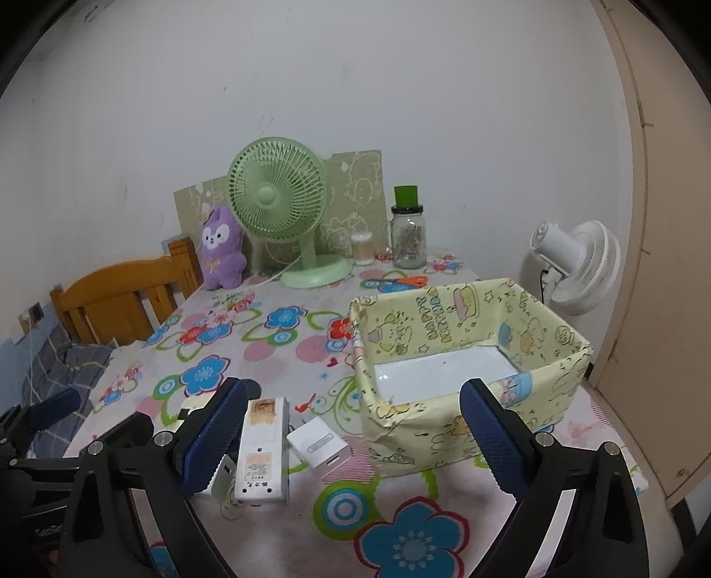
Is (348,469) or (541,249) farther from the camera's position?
(541,249)

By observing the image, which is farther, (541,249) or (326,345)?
(541,249)

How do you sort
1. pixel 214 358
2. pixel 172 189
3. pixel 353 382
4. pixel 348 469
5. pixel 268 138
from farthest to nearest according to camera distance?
pixel 172 189, pixel 268 138, pixel 214 358, pixel 353 382, pixel 348 469

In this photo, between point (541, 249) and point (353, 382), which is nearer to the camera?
point (353, 382)

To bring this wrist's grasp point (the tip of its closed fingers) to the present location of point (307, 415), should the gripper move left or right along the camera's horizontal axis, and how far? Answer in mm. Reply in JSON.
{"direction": "left", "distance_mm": 51}

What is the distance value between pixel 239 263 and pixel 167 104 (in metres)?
0.56

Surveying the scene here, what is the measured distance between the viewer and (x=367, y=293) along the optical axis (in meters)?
0.53

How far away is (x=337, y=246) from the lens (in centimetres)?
72.9

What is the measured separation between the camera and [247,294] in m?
0.60

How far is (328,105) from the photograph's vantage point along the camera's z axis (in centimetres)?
55.6

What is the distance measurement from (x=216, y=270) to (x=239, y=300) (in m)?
0.13

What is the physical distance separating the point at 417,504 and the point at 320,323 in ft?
1.05

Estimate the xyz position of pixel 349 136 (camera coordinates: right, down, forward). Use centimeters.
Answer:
(-1.1, -42.3, 59.9)

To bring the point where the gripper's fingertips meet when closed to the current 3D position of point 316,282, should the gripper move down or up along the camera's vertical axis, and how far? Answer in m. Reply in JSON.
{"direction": "up", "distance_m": 0.083}

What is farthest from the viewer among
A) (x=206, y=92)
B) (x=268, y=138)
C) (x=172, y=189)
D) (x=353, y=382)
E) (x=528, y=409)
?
(x=172, y=189)

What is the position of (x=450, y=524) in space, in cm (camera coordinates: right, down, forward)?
(7.5, 17.0, 15.0)

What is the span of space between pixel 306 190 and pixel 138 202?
0.63 m

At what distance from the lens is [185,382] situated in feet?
1.10

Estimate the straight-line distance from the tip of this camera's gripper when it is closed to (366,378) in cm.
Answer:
5.4

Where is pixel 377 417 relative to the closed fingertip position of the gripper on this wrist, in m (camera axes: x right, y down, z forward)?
(0.013, 0.030, 0.022)

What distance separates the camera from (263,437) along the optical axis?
9.02 inches

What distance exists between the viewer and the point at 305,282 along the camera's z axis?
59.0 centimetres

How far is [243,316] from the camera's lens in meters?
0.51

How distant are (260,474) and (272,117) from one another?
73.8 cm

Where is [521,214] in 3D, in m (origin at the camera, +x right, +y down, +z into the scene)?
(0.510, -0.272, 0.689)

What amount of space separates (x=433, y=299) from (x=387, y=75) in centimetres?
62.3

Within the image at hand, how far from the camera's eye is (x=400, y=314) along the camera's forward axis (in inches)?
11.51
